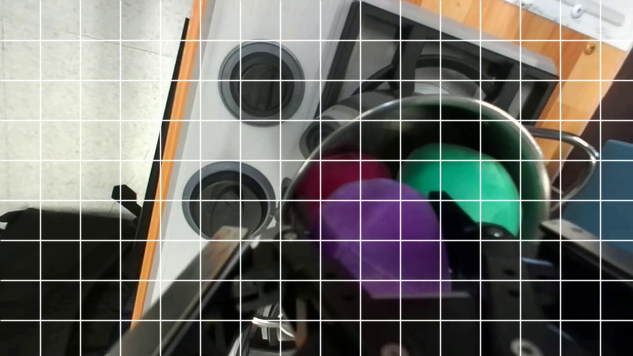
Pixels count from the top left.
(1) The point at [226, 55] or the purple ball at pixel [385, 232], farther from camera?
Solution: The point at [226, 55]
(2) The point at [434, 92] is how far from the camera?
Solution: 8.3 in
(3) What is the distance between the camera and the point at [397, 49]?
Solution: 8.0 in
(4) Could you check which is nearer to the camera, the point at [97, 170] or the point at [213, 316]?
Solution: The point at [213, 316]
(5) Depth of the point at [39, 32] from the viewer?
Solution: 28.1 in
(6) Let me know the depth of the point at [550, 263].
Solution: 4.3 in
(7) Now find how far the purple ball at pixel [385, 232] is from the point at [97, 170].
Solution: 34.5 in
